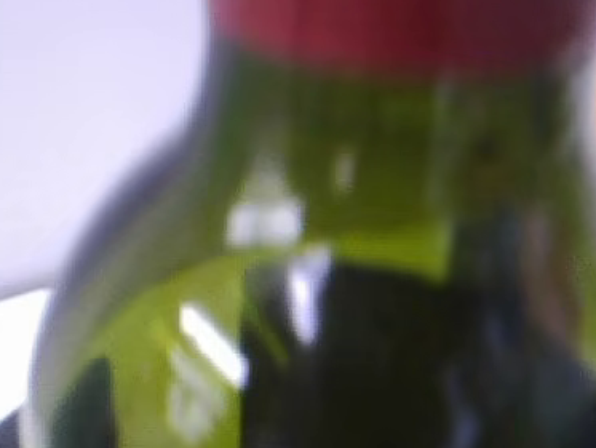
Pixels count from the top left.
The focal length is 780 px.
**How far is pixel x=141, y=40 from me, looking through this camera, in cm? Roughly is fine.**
32 cm.

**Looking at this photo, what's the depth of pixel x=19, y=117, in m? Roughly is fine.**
0.31 m.

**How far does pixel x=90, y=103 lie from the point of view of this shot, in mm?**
318 mm.

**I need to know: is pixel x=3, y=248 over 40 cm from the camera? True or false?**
False.

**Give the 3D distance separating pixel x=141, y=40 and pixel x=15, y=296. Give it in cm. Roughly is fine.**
12 cm.

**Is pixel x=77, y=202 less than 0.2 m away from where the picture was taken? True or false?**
False.

